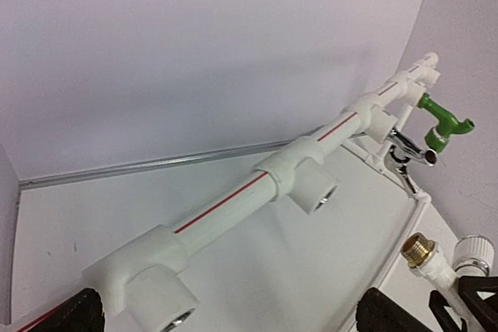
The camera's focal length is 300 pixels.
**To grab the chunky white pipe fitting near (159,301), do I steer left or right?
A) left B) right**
A

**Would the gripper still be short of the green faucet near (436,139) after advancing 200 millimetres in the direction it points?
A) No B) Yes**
B

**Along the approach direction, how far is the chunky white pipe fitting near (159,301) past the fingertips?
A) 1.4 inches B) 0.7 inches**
A

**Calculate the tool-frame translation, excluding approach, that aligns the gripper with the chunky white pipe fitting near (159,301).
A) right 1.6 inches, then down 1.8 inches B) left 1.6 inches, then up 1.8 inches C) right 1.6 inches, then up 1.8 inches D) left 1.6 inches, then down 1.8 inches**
D

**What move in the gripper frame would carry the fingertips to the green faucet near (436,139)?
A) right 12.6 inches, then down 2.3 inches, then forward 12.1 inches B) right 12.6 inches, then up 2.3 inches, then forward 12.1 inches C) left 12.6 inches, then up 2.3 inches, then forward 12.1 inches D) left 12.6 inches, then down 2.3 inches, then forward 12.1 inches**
A

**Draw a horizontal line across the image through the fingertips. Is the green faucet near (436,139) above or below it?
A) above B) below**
A

